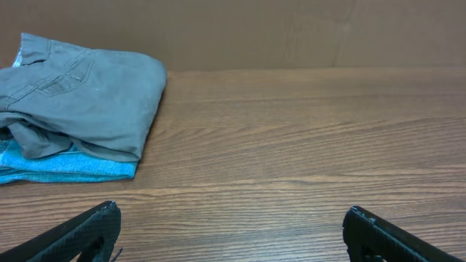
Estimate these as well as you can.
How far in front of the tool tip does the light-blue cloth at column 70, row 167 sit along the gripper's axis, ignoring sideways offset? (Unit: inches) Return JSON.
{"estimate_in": 6.7}
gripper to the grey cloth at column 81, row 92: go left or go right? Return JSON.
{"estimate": "left"}
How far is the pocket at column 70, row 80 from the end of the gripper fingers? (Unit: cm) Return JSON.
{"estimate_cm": 36.2}
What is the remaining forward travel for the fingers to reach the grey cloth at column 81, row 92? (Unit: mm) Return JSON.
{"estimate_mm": 253}
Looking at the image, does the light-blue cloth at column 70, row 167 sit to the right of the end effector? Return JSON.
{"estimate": false}
